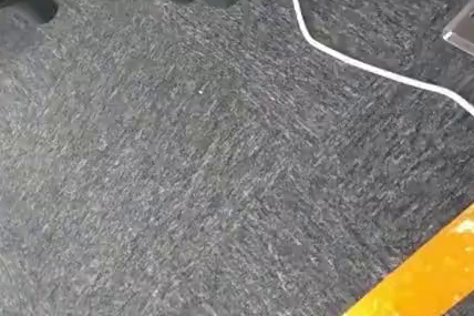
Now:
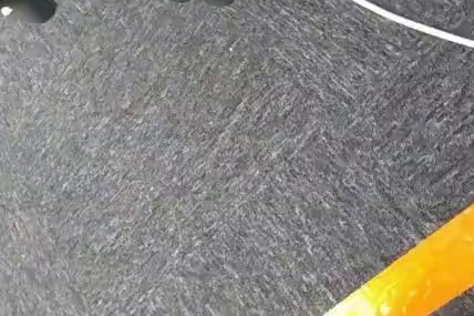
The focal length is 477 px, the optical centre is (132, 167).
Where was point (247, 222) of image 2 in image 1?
[223, 260]
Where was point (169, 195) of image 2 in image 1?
[147, 236]
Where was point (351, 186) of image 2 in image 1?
[320, 223]
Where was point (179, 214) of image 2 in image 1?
[158, 254]
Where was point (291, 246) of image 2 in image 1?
[266, 283]
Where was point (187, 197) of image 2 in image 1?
[164, 237]
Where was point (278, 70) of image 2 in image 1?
[246, 111]
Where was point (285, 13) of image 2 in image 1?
[249, 57]
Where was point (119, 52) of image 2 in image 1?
[94, 96]
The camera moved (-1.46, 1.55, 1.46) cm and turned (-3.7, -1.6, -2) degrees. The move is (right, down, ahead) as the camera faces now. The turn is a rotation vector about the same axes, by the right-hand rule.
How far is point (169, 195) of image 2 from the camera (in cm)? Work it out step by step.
In image 1: (147, 236)
Lens distortion: small
With the camera's turn undone = (147, 236) rotated by (3.7, 1.6, 2) degrees = (158, 206)
Disparity in x = 158 - 169 = -11 px
Pixels from centre = 158 - 132 = 26 px
Depth = (focal length × move right - pixels from centre × move ahead) / disparity = (477 × (-1.46) - 26 × 1.46) / (-11) = (-696.42 - 37.96) / (-11) = -734.38 / (-11) = 66.8 cm
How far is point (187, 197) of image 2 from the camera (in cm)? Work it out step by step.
In image 1: (164, 237)
Lens distortion: small
With the camera's turn undone = (164, 237) rotated by (3.7, 1.6, 2) degrees = (175, 207)
Disparity in x = 175 - 187 = -12 px
Pixels from centre = 175 - 132 = 43 px
Depth = (focal length × move right - pixels from centre × move ahead) / disparity = (477 × (-1.46) - 43 × 1.46) / (-12) = (-696.42 - 62.78) / (-12) = -759.2 / (-12) = 63.3 cm
